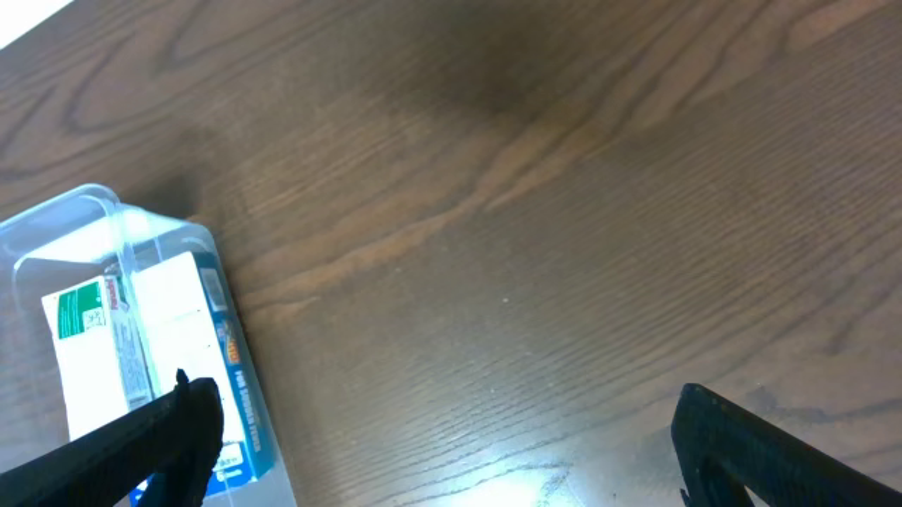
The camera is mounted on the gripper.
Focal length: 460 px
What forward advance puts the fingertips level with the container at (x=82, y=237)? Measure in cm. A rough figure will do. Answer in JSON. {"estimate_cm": 22}
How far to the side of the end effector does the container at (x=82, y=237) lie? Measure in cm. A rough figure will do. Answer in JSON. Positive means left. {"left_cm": 26}
